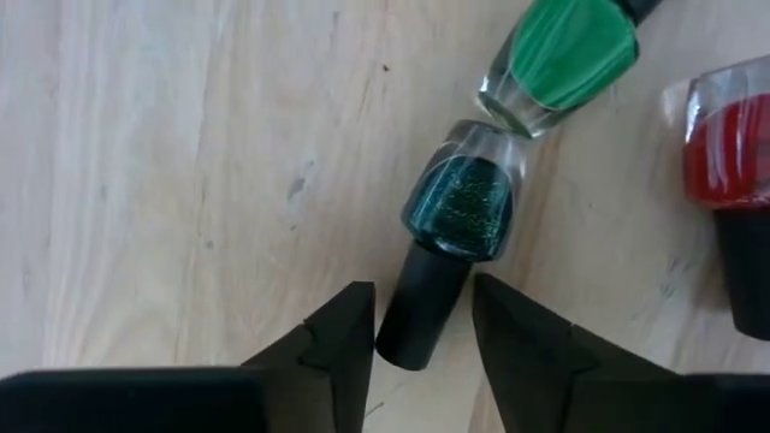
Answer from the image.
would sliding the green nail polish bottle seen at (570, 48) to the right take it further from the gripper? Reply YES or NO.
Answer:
YES
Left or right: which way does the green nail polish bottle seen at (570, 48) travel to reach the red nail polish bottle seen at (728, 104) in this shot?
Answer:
right
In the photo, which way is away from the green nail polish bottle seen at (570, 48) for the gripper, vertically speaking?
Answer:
down
